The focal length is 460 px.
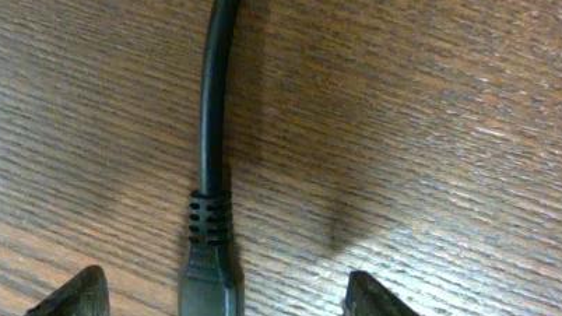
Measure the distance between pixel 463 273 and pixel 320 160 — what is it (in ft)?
0.145

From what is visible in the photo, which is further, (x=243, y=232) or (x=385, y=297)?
(x=243, y=232)

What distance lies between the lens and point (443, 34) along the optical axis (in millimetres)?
103

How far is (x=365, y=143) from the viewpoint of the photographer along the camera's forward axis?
10.9 cm

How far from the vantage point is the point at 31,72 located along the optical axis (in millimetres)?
105

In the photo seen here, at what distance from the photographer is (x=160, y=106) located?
10.7 centimetres

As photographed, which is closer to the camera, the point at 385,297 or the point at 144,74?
the point at 385,297

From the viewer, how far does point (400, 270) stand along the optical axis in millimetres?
116

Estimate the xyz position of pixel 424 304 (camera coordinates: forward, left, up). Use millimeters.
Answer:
(118, -35, -36)

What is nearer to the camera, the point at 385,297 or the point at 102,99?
the point at 385,297

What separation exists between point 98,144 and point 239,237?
0.042m

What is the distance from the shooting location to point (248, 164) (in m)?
0.110

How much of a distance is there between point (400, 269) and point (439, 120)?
3.7 cm

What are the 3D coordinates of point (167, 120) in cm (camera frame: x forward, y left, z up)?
(10.8, 2.8, 0.9)

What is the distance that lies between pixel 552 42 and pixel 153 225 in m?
0.101

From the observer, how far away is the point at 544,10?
0.102m

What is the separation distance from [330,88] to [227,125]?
26mm

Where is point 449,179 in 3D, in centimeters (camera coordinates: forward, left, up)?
(11.1, -3.9, -0.5)

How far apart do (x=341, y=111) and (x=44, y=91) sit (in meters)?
0.073

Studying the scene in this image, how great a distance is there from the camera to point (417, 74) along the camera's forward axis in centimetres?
10.5

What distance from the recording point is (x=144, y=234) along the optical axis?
0.115 metres
